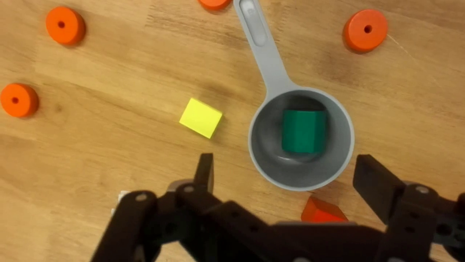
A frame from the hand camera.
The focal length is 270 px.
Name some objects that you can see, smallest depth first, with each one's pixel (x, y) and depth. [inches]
1. green block: [303, 131]; 9.2 in
2. orange wooden wheel: [366, 29]; 9.9 in
3. yellow block: [198, 116]; 9.9 in
4. red block: [315, 210]; 10.0 in
5. gray measuring cup: [296, 172]; 10.0 in
6. orange wooden wheel: [64, 25]; 10.8 in
7. orange wooden wheel: [19, 100]; 11.2 in

